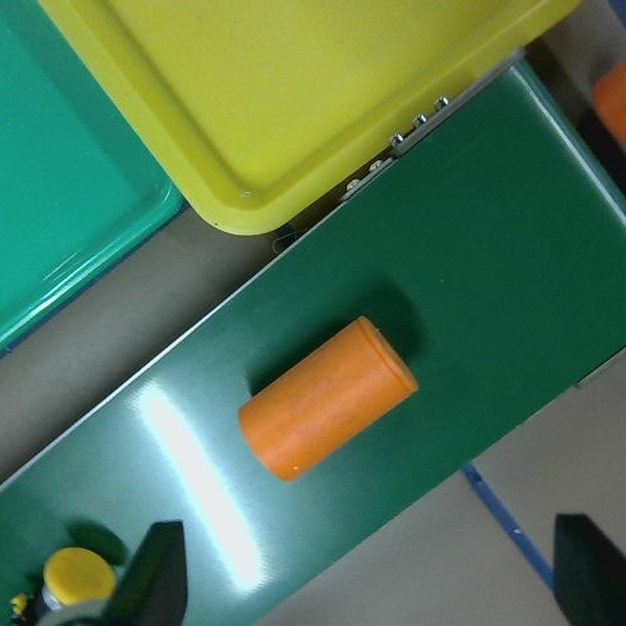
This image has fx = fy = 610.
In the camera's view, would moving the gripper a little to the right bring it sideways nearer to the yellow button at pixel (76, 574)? no
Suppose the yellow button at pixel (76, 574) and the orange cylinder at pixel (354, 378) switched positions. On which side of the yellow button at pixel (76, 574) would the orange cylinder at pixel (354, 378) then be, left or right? left
